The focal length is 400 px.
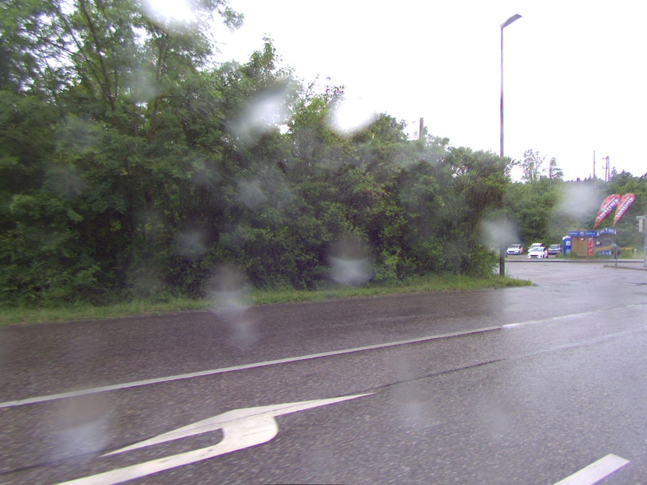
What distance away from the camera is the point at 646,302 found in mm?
9736

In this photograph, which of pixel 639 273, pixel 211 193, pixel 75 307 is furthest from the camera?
pixel 639 273

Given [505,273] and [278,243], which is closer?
[278,243]

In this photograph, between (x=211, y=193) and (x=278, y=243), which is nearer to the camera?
(x=211, y=193)

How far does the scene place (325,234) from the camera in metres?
12.4

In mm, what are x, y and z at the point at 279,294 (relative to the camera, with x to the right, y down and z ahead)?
(-1095, 1245, 9877)

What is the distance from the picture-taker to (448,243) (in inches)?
608

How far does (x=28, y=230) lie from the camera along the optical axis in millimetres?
8056

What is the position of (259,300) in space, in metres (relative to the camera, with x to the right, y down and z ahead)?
(-1.53, 1.32, 9.46)

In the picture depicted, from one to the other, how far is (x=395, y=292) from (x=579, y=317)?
4.55 metres

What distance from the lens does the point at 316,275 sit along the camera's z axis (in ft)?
41.7

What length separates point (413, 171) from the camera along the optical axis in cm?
1411

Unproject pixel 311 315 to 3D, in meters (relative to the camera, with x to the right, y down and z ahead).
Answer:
(-0.39, 2.15, 12.24)

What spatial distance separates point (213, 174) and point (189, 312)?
11.6 ft

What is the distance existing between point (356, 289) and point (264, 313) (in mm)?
2706

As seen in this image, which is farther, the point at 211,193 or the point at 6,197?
the point at 211,193

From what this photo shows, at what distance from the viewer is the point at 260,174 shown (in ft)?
37.0

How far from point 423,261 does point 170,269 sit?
949 centimetres

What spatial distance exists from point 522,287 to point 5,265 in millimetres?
13599

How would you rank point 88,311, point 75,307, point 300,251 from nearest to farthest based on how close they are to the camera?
point 88,311 → point 75,307 → point 300,251

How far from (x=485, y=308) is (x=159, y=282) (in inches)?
306

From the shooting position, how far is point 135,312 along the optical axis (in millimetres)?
8029

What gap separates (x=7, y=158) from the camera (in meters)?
7.47
